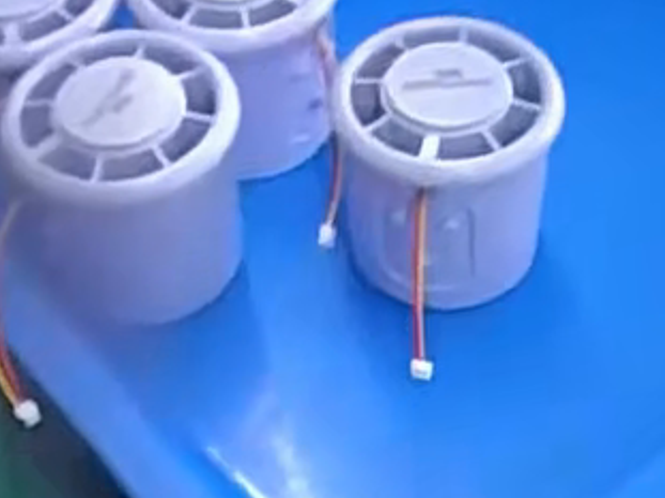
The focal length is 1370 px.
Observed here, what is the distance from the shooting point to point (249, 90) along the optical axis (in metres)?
0.364

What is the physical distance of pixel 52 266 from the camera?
34.8cm

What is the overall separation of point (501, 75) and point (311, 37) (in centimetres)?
5.8

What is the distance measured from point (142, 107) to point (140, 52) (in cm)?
2.3

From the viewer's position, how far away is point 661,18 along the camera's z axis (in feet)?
1.580

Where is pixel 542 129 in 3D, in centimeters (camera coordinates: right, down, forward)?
(5.0, -2.9, 32.5)

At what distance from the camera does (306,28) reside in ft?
1.181

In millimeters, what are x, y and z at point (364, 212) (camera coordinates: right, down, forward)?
(8, -9, 343)

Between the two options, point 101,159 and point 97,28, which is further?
point 97,28

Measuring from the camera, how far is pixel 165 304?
359mm

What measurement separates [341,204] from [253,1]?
0.202ft

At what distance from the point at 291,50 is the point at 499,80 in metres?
0.060

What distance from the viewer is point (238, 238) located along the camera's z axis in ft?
1.167

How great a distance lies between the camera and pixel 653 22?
0.483 m

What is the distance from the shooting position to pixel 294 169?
39.3 centimetres

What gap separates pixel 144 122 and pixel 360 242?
0.063 metres

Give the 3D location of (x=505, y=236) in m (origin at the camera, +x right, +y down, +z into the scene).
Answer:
(0.045, -0.003, 0.355)

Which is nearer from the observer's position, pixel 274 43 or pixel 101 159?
pixel 101 159

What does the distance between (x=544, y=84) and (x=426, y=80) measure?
0.095ft

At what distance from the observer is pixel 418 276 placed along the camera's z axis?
344 mm
